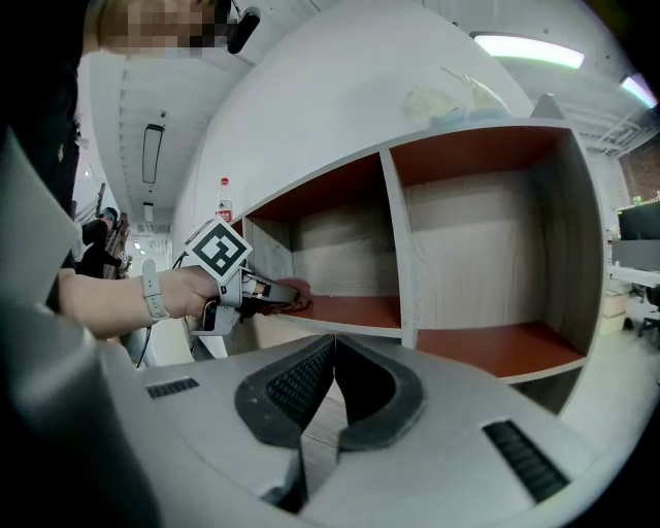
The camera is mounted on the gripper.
is the spot at pixel (349, 211) more distant from the lens than the spot at pixel (294, 361)
(yes/no)
Answer:
yes
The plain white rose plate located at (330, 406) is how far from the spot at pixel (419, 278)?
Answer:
I can't tell, because I don't see any plain white rose plate.
Let me know the depth of the cloth located at (302, 288).
Answer:
approximately 29.6 centimeters
